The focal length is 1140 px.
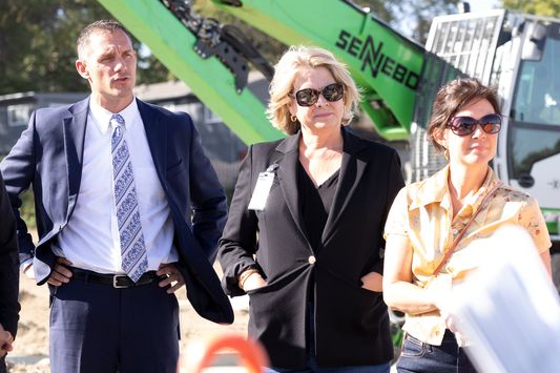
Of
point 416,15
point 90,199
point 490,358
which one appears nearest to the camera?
point 490,358

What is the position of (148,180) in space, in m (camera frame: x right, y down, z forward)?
(-0.59, -0.03, 5.10)

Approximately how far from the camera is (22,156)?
5244 millimetres

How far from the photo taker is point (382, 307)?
15.5ft

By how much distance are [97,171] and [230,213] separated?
2.07 ft

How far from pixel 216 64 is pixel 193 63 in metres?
0.24

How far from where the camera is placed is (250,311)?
192 inches

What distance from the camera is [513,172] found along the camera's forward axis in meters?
11.9

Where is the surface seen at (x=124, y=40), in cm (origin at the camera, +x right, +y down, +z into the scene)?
(-71, -67, 520)

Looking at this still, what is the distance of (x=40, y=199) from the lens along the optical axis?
17.0 ft

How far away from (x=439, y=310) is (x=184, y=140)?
1.67m

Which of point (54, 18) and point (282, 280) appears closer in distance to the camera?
point (282, 280)

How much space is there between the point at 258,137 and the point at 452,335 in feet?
24.5

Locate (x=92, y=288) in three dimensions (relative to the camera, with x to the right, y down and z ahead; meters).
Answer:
(-0.81, 0.44, 4.91)

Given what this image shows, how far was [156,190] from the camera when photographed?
5.10m

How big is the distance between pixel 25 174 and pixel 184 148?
74 cm

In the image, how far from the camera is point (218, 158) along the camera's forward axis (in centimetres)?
4228

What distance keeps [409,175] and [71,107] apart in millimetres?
8016

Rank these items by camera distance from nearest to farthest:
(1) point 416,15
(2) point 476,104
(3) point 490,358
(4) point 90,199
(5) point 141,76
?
(3) point 490,358
(2) point 476,104
(4) point 90,199
(5) point 141,76
(1) point 416,15

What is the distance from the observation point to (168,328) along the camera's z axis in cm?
500

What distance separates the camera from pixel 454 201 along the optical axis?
429 cm

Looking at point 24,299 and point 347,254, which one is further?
point 24,299

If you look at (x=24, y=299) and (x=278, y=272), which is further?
(x=24, y=299)
